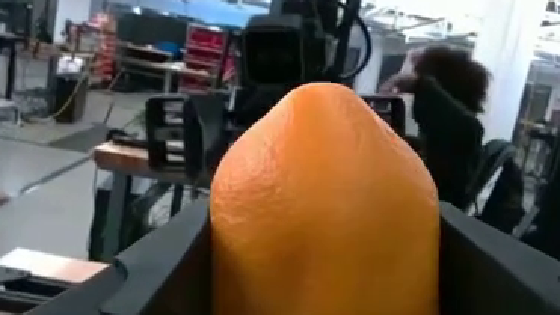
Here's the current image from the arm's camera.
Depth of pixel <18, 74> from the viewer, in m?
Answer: 5.205 m
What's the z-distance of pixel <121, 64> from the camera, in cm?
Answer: 539.0 cm
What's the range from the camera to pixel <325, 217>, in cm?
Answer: 8.8 cm
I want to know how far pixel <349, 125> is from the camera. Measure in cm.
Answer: 9.6 cm
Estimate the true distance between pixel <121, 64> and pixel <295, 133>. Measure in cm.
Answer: 567.3 cm
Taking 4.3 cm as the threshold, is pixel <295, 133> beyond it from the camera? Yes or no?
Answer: yes
